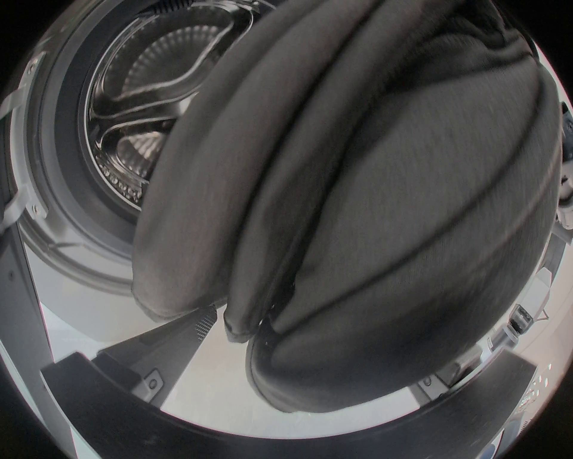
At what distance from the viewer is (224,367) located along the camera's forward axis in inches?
11.61

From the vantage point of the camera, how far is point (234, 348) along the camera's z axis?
13.45 inches

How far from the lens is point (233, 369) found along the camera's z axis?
0.301 metres
